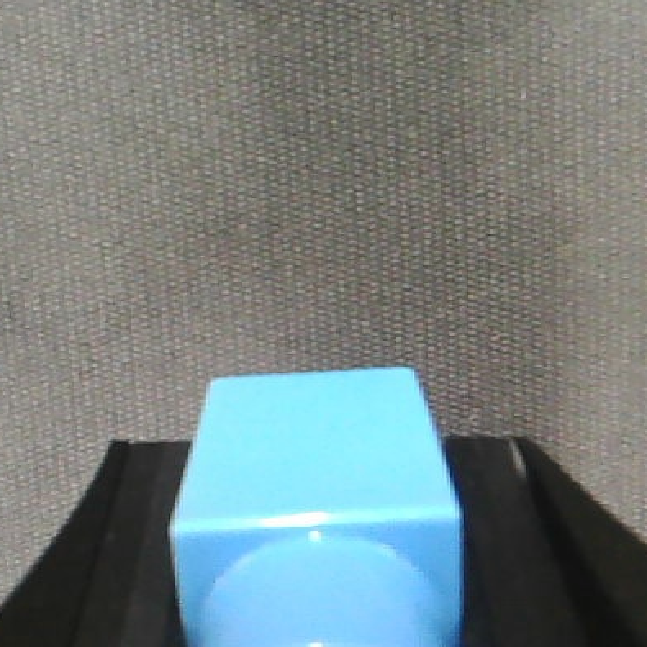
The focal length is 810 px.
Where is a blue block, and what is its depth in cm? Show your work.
Position in the image: (315, 528)
Endpoints: (171, 534), (459, 534)
Apparent size = 459 − 171 = 288 px
True size ≈ 2.9 cm
Distance from the camera = focal length × true size ÷ apparent size = 810 × 2.9 ÷ 288 = 8.2 cm
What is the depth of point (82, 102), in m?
0.178
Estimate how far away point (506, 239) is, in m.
0.181
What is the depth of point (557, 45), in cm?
17.4
